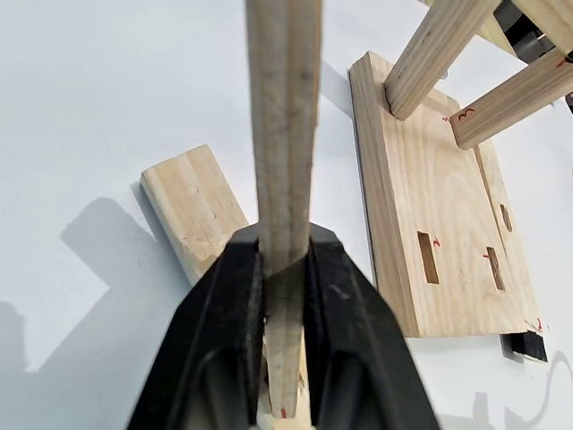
How far does the camera sit from the crossbar near (284, 133)? Use centimetres. No need to be exact.
Along the camera's viewing axis, the crossbar near (284, 133) is 5 centimetres out.
Tell me how far into the scene point (81, 367) sits, measured from the camera. Use centimetres. No need to be exact.
In camera coordinates, point (81, 367) has a depth of 11 centimetres.
Distance of point (461, 342) relative to the crossbar near (284, 133)? Use centimetres. No need to be exact.
The real-world distance between the crossbar near (284, 133) and point (461, 342) is approximately 24 centimetres.
Estimate how far from the lens point (64, 244) is. Use centimetres. No need to be exact.
The depth of point (64, 244) is 12 centimetres.
